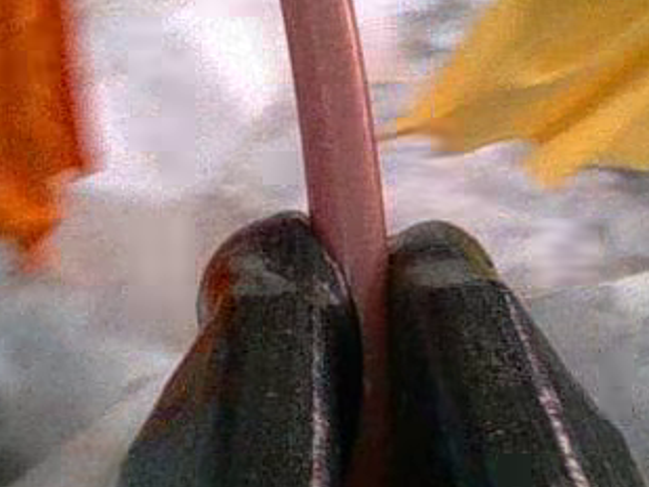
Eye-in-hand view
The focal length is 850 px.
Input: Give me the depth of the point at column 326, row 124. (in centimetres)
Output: 9
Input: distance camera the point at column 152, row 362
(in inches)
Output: 32
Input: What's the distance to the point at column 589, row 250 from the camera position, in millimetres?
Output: 1085
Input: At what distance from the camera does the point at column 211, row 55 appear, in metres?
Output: 0.97
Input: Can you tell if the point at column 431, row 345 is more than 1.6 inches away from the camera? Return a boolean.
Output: True
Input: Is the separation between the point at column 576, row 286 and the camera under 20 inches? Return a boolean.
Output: False
